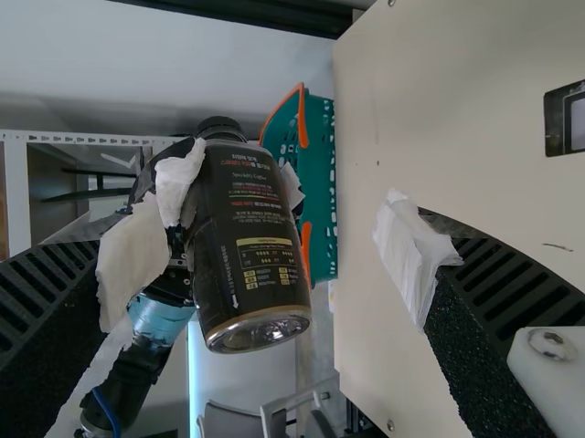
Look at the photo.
Q1. ok so the point at (376, 112) and the point at (71, 235), which one is further away from the camera in this shot
A1. The point at (376, 112)

Q2. What's the distance from my viewpoint to the point at (197, 25)? In cm, please. No need to be exact. Say it as you would aloud.
A2. Sixty-one centimetres

Q3. Tell me whether the point at (17, 135) is closer to the camera than the point at (371, 72). Answer yes or no.
A3. No

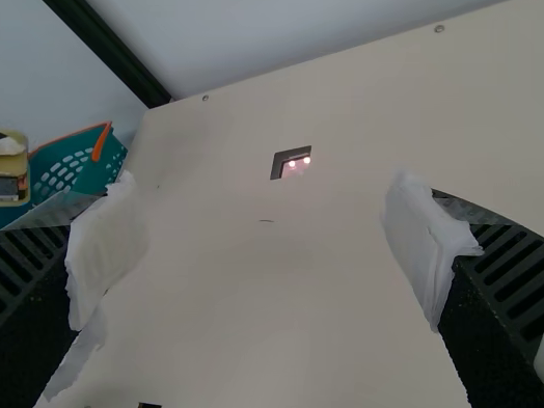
Q4. ok so the point at (192, 3) and the point at (319, 318), which one is further away from the camera in this shot
A4. The point at (192, 3)

Q5. What's the distance from my viewpoint to the point at (91, 404)? In cm, please. No need to be exact. Say it as you would aloud.
A5. Fifty-four centimetres

Q6. Tell me whether the point at (100, 173) is closer to the camera than the point at (113, 356). Answer yes or no.
A6. No

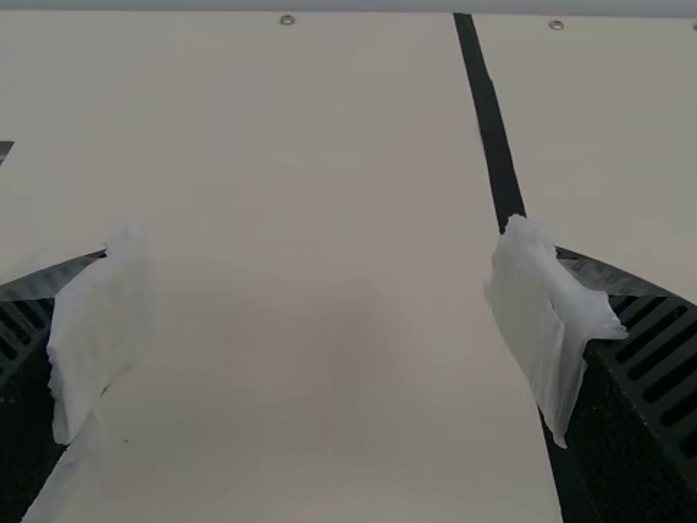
Q7. ok so the point at (187, 492) and the point at (176, 252), which one is further away from the camera in this shot
A7. The point at (176, 252)

Q8. What's the distance from my viewpoint to the point at (419, 398)? In cm, please. No need to be exact. Say it as you would aloud.
A8. Thirty centimetres

Q9. Tell me whether the point at (601, 29) is closer to the camera than the point at (666, 264). Answer yes or no.
A9. No

